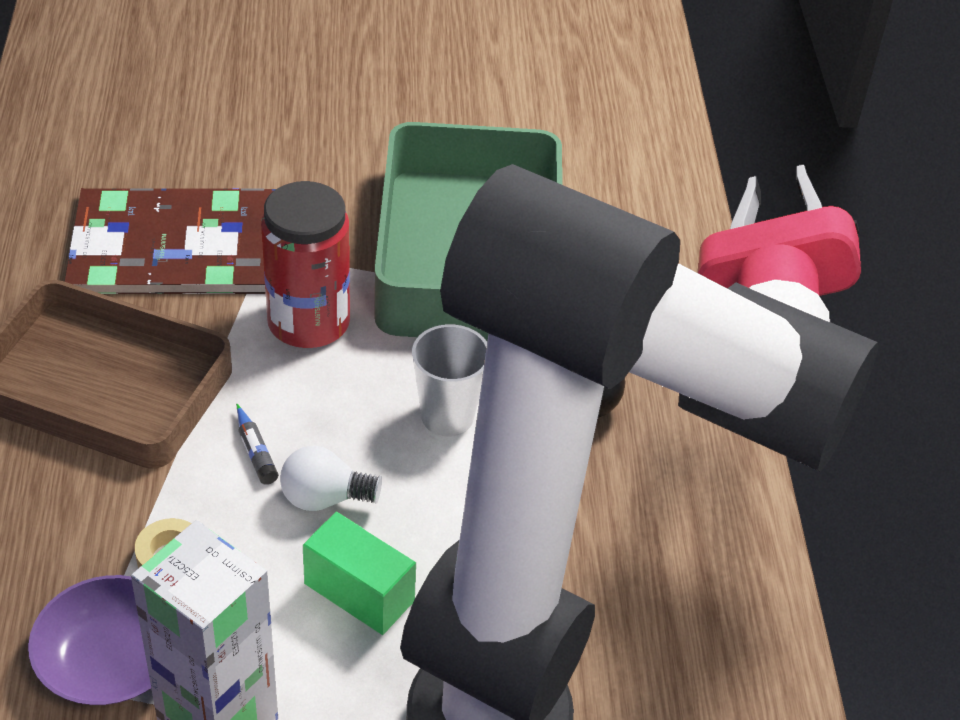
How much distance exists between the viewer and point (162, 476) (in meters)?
1.419

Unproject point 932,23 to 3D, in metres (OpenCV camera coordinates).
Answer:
(1.028, -0.765, 3.630)

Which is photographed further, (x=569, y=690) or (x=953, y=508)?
(x=953, y=508)

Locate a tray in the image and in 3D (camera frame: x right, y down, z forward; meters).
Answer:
(108, 372), at (-0.348, 0.012, 1.496)

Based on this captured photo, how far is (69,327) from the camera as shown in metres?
1.533

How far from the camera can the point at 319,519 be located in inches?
54.91

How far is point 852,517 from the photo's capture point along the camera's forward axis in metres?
2.634

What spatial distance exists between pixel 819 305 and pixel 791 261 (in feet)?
0.195

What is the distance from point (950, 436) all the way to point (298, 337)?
1602 millimetres

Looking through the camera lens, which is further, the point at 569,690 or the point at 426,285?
the point at 426,285

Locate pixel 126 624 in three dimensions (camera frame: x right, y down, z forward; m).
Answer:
(-0.289, 0.216, 1.306)

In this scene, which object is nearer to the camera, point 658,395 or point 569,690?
point 569,690

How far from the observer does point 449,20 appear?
75.53 inches

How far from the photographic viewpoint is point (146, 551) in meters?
1.339

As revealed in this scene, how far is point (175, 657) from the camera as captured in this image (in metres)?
1.141

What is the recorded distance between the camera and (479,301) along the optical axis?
3.019 ft

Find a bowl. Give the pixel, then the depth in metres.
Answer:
(91,643), 1.292 metres

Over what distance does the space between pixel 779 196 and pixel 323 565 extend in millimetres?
2075

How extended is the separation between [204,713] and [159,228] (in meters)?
0.610
